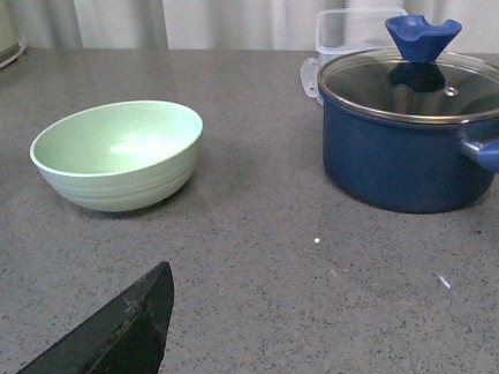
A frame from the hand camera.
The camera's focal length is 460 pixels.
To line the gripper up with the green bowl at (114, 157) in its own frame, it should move 197 millimetres to the left and 135 millimetres down.
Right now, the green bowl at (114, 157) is 387 millimetres from the gripper tips.
